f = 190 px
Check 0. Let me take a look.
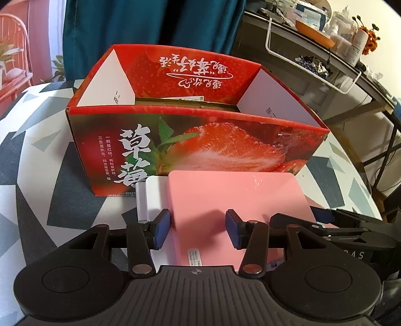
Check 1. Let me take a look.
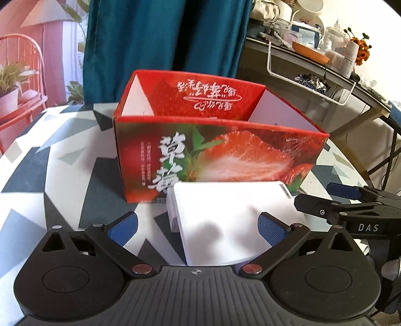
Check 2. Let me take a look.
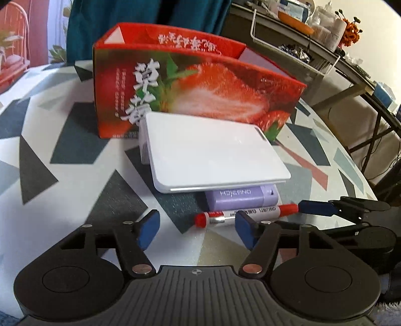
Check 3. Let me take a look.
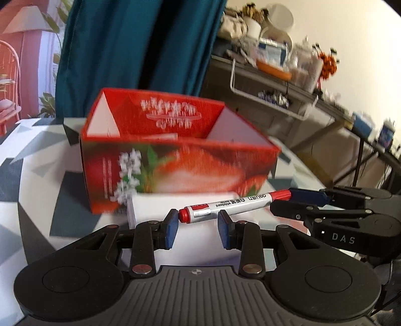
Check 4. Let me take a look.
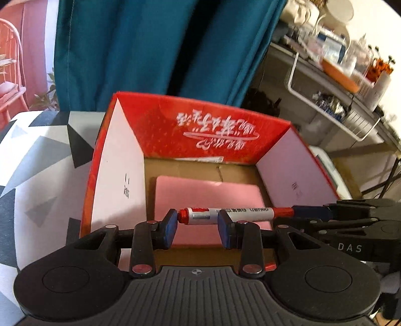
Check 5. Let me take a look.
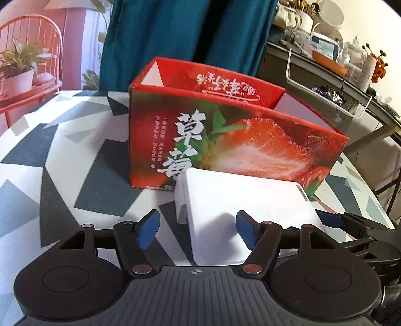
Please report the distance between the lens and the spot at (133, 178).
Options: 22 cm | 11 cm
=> 22 cm
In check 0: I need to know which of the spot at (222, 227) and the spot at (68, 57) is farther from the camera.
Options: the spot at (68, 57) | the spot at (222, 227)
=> the spot at (68, 57)
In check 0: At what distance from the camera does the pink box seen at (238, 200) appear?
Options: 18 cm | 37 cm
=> 18 cm
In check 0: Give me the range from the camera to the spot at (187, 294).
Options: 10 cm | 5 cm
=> 5 cm
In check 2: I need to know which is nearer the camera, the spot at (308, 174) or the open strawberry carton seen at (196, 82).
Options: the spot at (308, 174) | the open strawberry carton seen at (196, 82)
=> the open strawberry carton seen at (196, 82)
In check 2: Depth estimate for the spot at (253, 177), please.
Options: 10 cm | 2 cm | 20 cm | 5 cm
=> 20 cm
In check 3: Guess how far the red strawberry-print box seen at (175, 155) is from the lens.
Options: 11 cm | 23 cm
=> 23 cm
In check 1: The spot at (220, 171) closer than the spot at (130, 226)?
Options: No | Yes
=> No
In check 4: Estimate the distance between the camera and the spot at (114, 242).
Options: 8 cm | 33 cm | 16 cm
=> 8 cm
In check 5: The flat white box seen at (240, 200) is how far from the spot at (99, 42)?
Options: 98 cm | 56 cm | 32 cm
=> 98 cm
